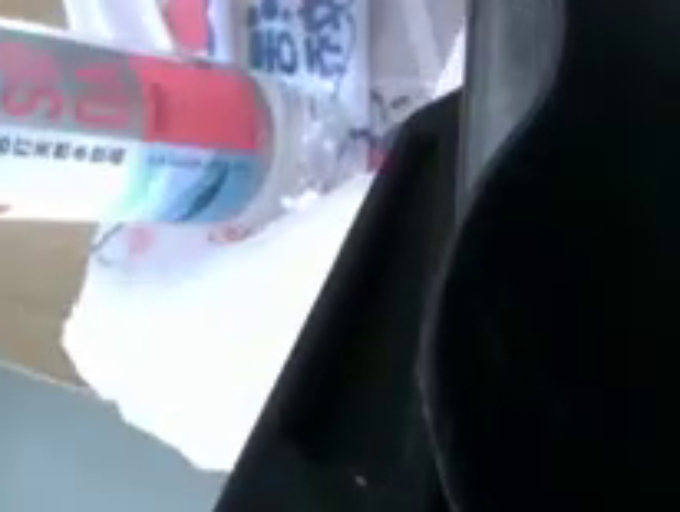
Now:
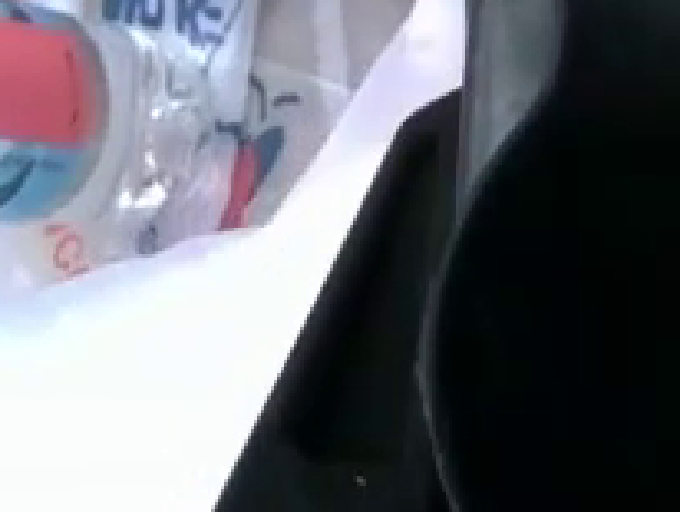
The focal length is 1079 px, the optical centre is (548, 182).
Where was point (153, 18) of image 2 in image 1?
[289, 65]
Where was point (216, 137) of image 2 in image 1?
[351, 143]
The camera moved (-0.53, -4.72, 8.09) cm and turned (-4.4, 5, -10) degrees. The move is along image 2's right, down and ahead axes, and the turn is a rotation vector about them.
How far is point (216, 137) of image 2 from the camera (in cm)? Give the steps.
Match in image 1: (351, 143)
Lens distortion: small
Corrected for the turn = (351, 143) rotated by (4.4, -5, 10) degrees = (268, 15)
Shift in y = 15 - 137 = -122 px
Pixels from centre = 15 - 182 = -167 px
Depth = (focal length * move down - pixels from centre * move ahead) / shift = (1079 * (-4.72) - (-167) * 8.09) / (-122) = (-5092.88 - (-1351.03)) / (-122) = -3741.85 / (-122) = 30.7 cm
